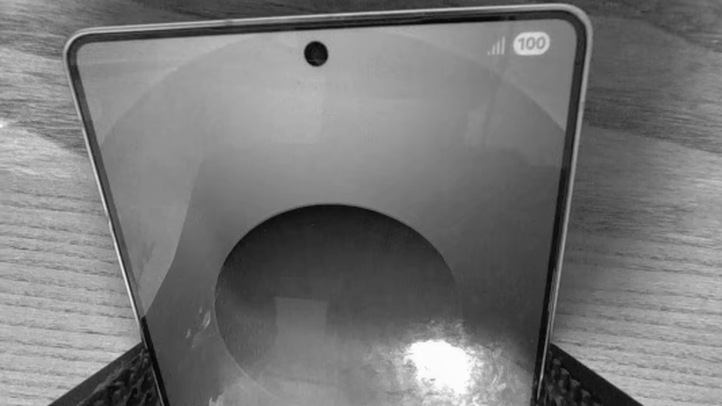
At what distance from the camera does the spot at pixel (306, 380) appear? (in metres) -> I'd estimate 0.091 m.
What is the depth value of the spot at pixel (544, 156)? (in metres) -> The spot at pixel (544, 156) sits about 0.073 m away.
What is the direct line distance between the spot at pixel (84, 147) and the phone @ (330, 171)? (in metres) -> Estimated: 0.046 m.
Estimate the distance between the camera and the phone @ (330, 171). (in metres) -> Looks like 0.075 m.
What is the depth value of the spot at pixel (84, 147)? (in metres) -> 0.080 m from the camera.
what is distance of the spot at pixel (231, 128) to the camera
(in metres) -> 0.073 m.
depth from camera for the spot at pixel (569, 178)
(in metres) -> Its depth is about 0.076 m.
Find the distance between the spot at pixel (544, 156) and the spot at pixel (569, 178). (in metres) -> They're about 0.007 m apart.
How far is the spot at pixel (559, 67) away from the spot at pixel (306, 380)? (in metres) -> Straight line: 0.076 m.
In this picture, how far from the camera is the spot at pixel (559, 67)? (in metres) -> Around 0.068 m.
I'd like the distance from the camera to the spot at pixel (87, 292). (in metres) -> Depth: 0.091 m.
